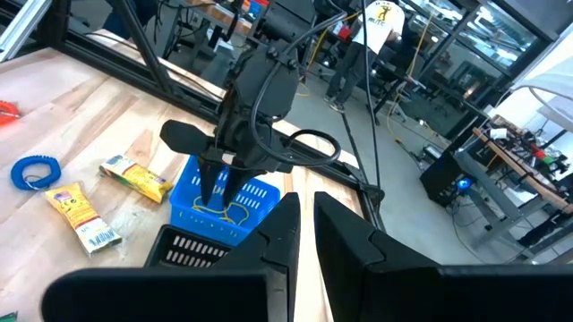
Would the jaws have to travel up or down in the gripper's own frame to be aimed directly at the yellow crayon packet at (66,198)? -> Down
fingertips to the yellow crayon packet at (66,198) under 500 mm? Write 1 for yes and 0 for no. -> 1
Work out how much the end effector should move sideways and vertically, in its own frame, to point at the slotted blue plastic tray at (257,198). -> Left 57 mm, then down 176 mm
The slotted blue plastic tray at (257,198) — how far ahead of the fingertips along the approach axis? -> About 333 mm
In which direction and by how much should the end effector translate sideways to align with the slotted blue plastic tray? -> Left 57 mm
